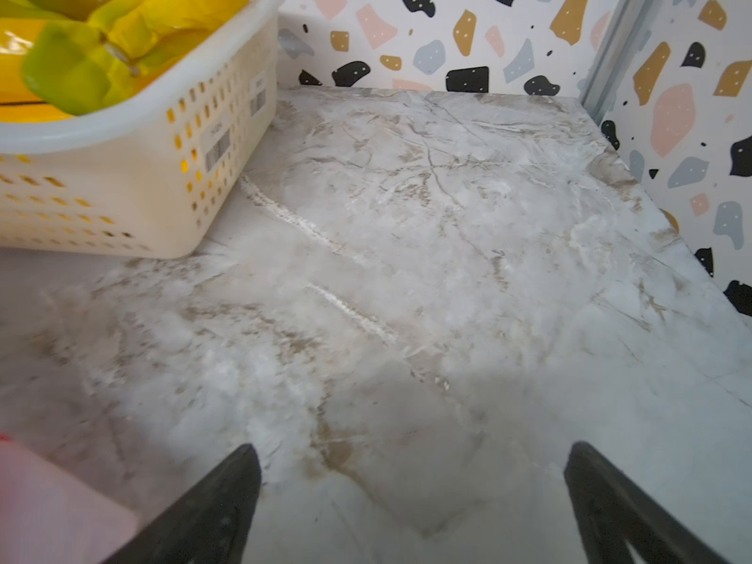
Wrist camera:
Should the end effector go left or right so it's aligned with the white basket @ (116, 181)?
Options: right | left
left

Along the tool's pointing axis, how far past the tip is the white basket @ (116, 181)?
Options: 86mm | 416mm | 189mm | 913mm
86mm

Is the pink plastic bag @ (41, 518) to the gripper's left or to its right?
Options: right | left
left

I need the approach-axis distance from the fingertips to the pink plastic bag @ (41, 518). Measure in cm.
1.2cm

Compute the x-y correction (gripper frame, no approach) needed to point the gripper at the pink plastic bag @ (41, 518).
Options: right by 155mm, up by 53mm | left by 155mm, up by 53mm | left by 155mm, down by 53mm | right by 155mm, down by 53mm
left by 155mm, down by 53mm

